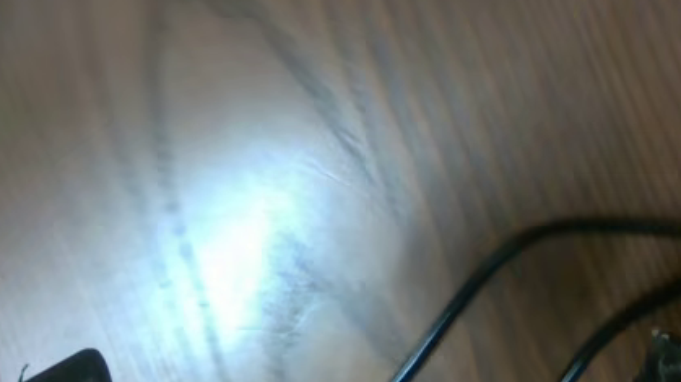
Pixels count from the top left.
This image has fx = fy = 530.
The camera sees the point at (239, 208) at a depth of 0.181 meters.
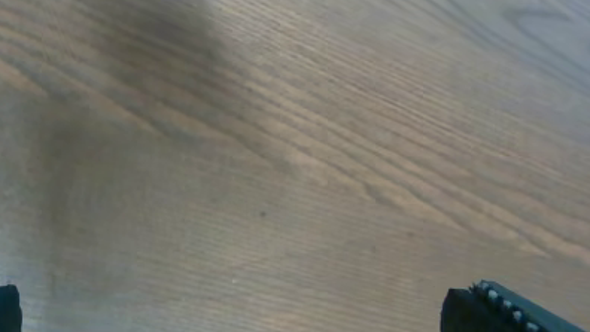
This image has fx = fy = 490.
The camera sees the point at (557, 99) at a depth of 0.535 meters.
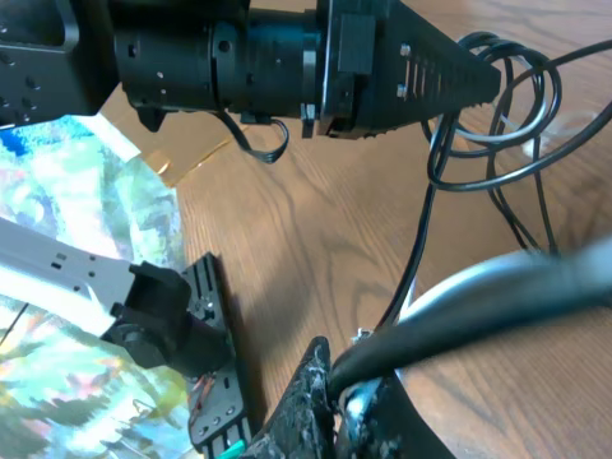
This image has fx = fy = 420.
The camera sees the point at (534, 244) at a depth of 0.394 meters.
